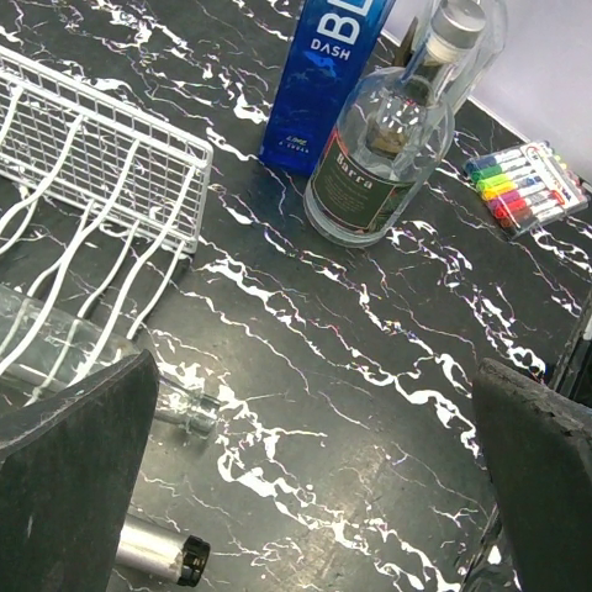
the green label horizontal offset from tool tip:
4 cm to the right.
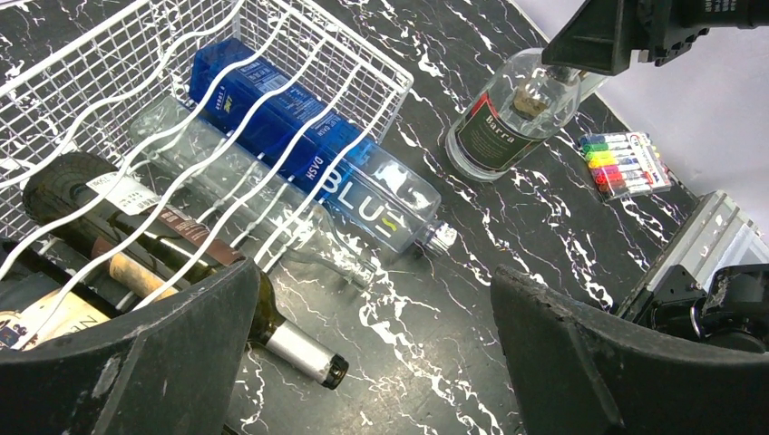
the dark wine bottle at column 33, row 281 horizontal offset from tool tip:
24 cm to the left.
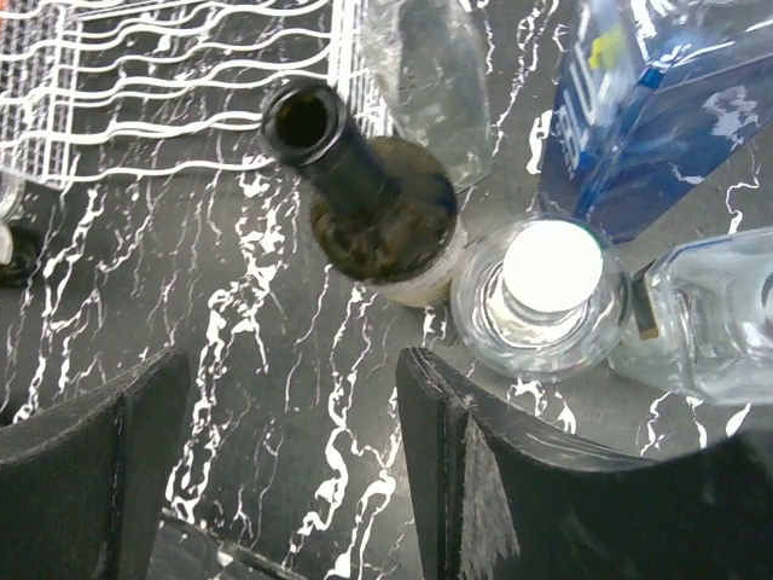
the tall blue bottle horizontal offset from tool tip:
11 cm to the right.
